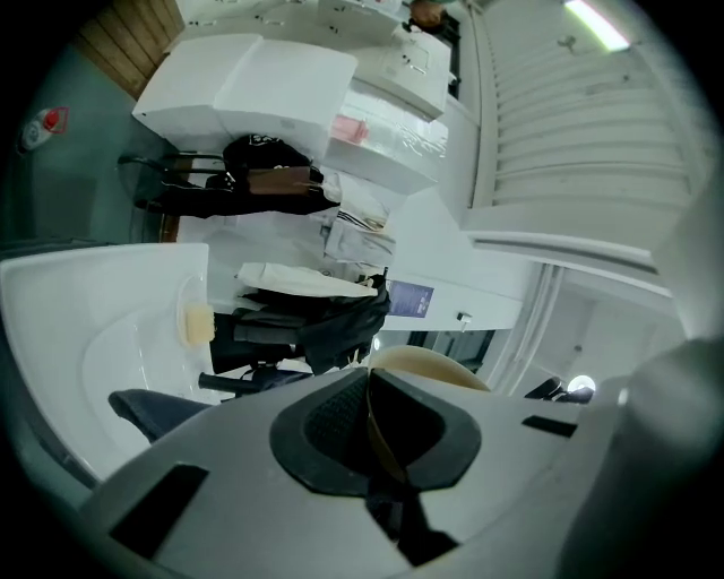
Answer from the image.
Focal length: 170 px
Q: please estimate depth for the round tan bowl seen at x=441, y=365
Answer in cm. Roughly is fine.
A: 13 centimetres.
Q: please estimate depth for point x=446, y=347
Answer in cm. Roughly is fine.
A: 256 centimetres.
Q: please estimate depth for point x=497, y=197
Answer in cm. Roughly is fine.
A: 137 centimetres.
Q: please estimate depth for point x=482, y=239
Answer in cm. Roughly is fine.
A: 153 centimetres.
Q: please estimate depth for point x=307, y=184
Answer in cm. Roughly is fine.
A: 69 centimetres.
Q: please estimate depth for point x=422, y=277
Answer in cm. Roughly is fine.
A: 143 centimetres.
